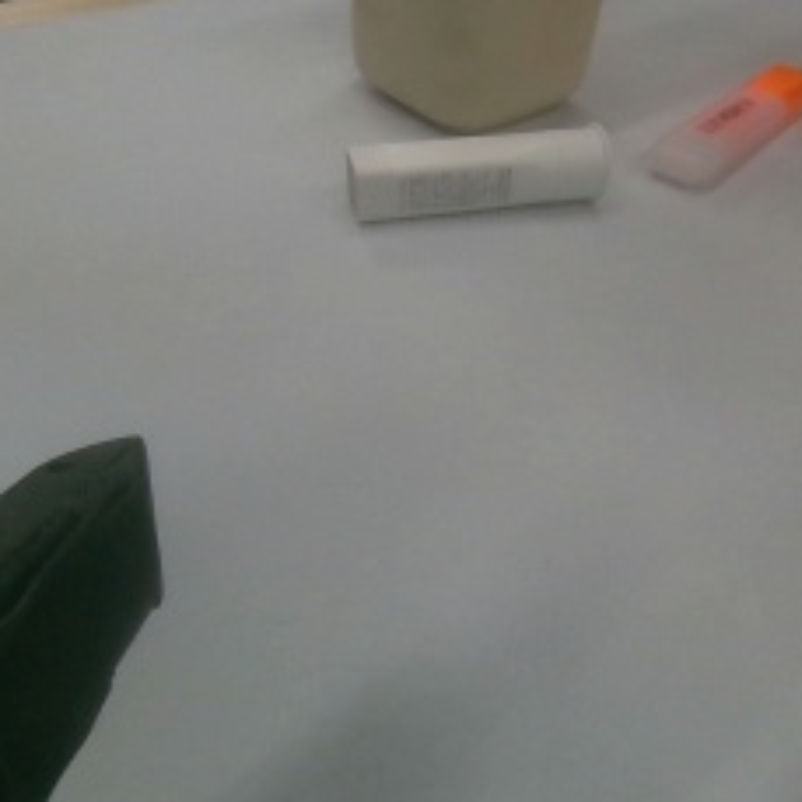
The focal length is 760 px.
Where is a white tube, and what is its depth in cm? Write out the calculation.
Location: (509, 169)
Opposite edges: (352, 184), (607, 163)
Apparent span = sqrt((607 - 352)^2 + (184 - 163)^2) = 256 px
Actual span: about 8.8 cm
Distance = focal length * actual span / apparent span = 760 * 8.8 / 256 = 26.1 cm
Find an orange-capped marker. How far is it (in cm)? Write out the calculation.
Location: (712, 145)
Opposite edges: (720, 103), (753, 152)
Apparent span = sqrt((753 - 720)^2 + (152 - 103)^2) = 59 px
Actual span: about 2.4 cm
Distance = focal length * actual span / apparent span = 760 * 2.4 / 59 = 30.9 cm
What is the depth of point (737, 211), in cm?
27.5
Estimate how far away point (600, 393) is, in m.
0.206
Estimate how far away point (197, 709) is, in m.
0.141
